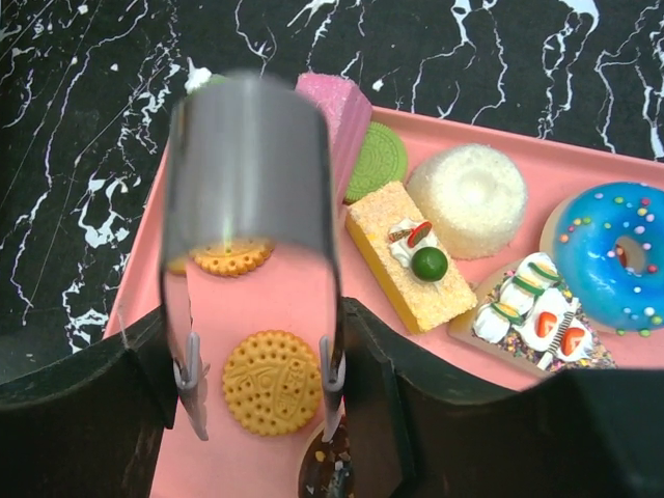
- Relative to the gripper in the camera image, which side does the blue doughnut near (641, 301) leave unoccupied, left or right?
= left
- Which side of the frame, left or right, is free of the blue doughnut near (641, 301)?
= left
